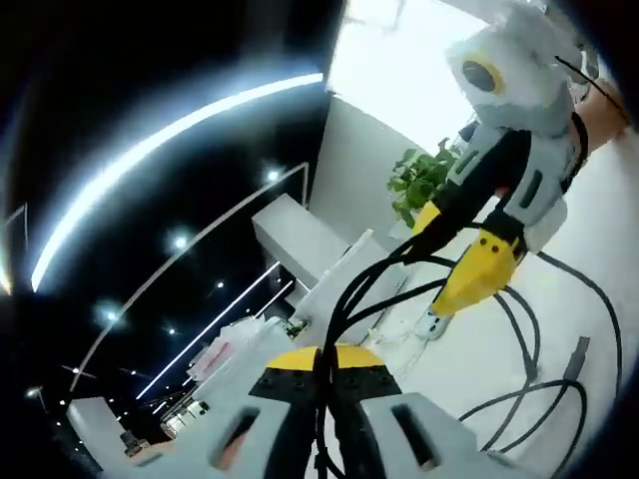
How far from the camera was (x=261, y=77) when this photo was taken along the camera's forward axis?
1711 millimetres

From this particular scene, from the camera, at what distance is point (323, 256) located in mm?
3053

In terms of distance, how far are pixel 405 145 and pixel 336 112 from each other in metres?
1.135

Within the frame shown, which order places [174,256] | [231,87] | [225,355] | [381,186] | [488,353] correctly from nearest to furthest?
[488,353]
[225,355]
[231,87]
[174,256]
[381,186]

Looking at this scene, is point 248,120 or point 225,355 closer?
point 225,355

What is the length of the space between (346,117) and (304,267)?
2.235 metres

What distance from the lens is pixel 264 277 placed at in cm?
522.5

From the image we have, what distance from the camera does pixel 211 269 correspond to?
137.98 inches

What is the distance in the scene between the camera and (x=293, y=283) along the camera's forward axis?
5418 millimetres

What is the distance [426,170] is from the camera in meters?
0.730

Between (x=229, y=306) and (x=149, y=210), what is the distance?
3.588m

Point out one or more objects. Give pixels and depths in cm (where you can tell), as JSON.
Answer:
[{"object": "white power strip", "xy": [427, 324], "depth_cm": 32.5}, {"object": "green plant", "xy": [424, 180], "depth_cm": 71.6}, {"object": "black data cable", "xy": [517, 332]}, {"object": "white desktop", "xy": [599, 259]}]

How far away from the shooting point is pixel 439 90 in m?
1.529

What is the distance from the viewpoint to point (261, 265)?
483.8cm

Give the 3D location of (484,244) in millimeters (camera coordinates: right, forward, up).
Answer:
(84, 89, -1)

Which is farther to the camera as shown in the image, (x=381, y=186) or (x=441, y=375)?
(x=381, y=186)

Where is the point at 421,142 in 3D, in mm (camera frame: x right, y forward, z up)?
(1127, 2118, 1201)

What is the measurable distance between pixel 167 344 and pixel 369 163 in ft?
18.214
